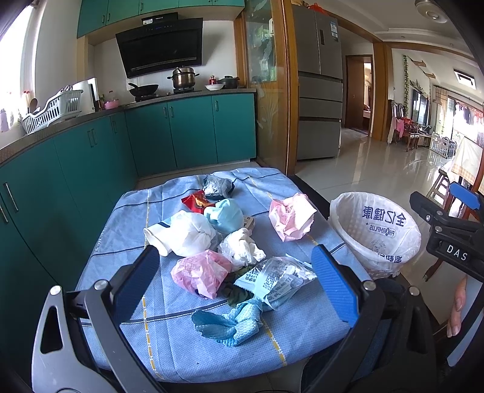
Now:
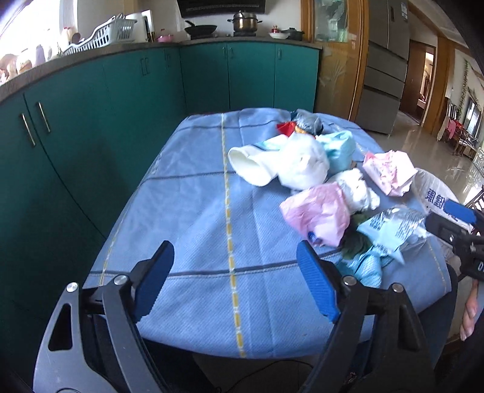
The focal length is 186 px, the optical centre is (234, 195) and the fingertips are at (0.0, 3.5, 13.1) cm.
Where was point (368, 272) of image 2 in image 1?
[243, 318]
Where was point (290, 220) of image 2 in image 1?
[177, 283]
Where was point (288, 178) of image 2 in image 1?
[177, 250]
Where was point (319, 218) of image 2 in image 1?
[194, 280]
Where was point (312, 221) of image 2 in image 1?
[192, 282]
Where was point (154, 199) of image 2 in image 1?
[97, 271]
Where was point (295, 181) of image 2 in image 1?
[182, 252]
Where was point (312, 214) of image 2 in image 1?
[189, 278]
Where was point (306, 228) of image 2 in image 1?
[191, 287]
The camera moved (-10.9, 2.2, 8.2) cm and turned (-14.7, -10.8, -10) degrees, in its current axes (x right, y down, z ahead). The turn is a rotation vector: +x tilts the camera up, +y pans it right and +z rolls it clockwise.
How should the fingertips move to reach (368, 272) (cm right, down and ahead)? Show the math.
In image 1: (243, 318)
Lens distortion: too large to triangulate
Depth ≈ 14.5 cm
Right of the camera ≈ 14.1 cm
Down from the camera ≈ 8.2 cm
Offset = (right, down, depth) - fingertips = (14.1, 8.2, 14.5) - (0.0, 3.5, 13.1) = (14.1, 4.7, 1.4) cm
Is that point where the fingertips would close? no
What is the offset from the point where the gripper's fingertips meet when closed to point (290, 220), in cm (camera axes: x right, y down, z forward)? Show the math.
In image 1: (177, 283)
Lens distortion: too large to triangulate
Depth ≈ 19.3 cm
Right of the camera ≈ 6.0 cm
Down from the camera ≈ 2.8 cm
Offset = (right, down, depth) - fingertips = (6.0, 2.8, 19.3) - (0.0, 3.5, 13.1) = (6.0, -0.7, 6.2) cm
Is that point where the fingertips would close? no
